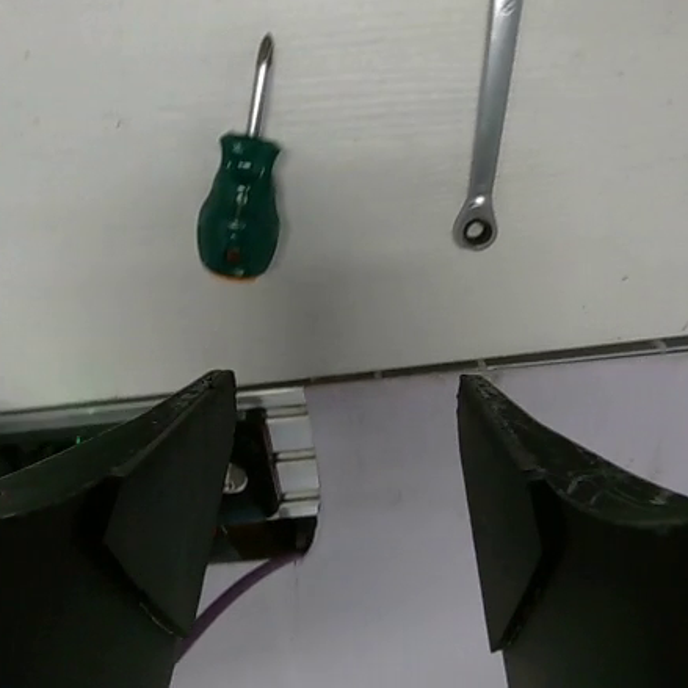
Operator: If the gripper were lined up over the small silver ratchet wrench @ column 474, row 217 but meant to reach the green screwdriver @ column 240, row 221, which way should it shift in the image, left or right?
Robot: left
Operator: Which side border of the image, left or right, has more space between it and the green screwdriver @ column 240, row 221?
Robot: right
